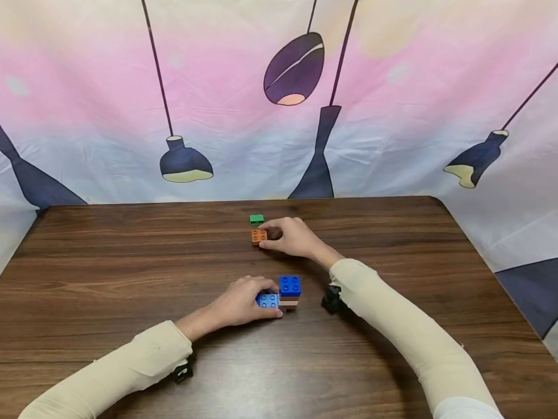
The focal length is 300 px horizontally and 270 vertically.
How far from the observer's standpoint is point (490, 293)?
608 millimetres

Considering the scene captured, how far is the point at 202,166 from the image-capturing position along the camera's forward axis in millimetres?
622

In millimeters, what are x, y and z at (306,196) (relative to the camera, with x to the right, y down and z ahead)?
(69, -37, 775)

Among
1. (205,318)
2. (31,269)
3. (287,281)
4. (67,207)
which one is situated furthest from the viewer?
(67,207)

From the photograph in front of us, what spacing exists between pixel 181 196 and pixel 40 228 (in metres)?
0.331

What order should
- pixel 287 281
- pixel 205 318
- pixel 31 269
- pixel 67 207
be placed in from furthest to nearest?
1. pixel 67 207
2. pixel 31 269
3. pixel 287 281
4. pixel 205 318

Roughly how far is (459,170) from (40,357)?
0.898 meters

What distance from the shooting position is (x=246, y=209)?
0.727 m

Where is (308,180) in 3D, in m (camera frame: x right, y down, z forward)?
(0.068, -0.076, 0.716)

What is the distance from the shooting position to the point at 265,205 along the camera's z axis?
752 mm

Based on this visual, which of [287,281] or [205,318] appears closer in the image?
[205,318]

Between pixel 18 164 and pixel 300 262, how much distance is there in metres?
0.607

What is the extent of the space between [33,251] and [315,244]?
0.600m

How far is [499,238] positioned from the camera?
62.7 centimetres

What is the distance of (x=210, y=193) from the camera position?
0.715 metres

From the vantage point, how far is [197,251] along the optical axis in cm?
62.6

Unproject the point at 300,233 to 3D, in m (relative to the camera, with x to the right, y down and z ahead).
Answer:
(0.040, 0.051, 0.573)

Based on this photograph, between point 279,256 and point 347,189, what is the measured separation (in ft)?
0.857

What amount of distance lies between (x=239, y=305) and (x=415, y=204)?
1.768ft

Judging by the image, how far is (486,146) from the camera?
622 millimetres

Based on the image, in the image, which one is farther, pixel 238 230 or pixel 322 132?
pixel 238 230

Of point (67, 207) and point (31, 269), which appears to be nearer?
point (31, 269)

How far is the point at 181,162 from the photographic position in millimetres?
602
